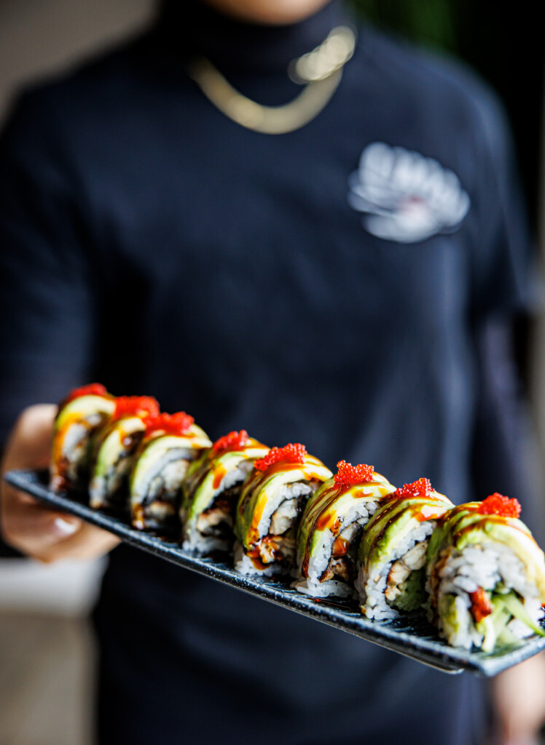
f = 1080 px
The camera is separated from the sliced sushi roll at 398,550 by 40.7 cm.
Out of the sushi roll at 336,529 and the surface at 75,228, closest to the camera is the sushi roll at 336,529.
The estimated depth of the surface at 107,124 from the camera is 62.2 cm.
